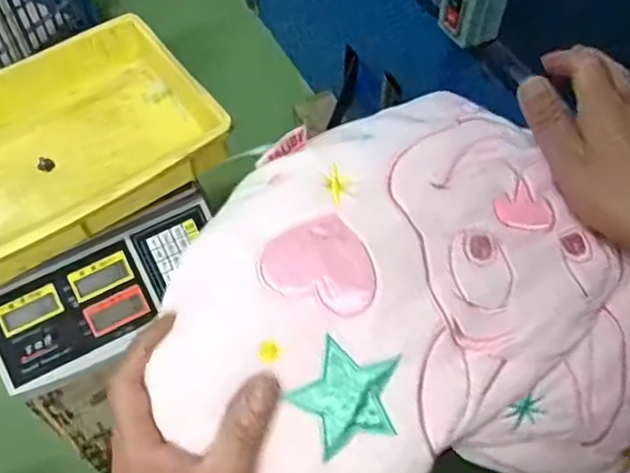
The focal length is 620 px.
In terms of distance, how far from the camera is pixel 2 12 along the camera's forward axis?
1.354m

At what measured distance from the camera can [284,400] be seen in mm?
335

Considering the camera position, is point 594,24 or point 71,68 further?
point 71,68

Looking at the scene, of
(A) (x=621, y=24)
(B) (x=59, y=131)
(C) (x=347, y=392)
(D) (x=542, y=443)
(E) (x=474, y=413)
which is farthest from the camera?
(B) (x=59, y=131)

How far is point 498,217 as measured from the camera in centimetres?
39.0

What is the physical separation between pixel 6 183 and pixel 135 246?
6.68 inches

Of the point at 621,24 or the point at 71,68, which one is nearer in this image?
the point at 621,24

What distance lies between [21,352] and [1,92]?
312 millimetres

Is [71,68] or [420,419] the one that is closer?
[420,419]

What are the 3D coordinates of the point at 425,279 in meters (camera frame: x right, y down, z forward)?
(0.062, 0.024, 0.363)

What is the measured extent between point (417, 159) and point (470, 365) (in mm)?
126

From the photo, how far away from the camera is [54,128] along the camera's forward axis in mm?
711

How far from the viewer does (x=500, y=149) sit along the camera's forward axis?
1.362 ft

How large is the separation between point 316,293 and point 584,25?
0.484 metres

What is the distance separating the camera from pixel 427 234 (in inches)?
14.55

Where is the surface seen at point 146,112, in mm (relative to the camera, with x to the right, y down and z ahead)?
(-193, -141, 695)

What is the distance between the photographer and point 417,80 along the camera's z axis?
1.061 meters

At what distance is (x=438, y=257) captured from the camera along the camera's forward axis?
368 millimetres

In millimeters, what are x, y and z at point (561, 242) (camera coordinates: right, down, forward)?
(152, 3, 402)

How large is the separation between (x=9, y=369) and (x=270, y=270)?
408 millimetres

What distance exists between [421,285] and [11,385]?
1.496 ft

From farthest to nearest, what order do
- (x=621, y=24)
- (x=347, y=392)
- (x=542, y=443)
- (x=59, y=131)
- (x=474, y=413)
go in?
1. (x=59, y=131)
2. (x=621, y=24)
3. (x=542, y=443)
4. (x=474, y=413)
5. (x=347, y=392)

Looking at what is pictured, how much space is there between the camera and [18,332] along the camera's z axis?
0.621 meters
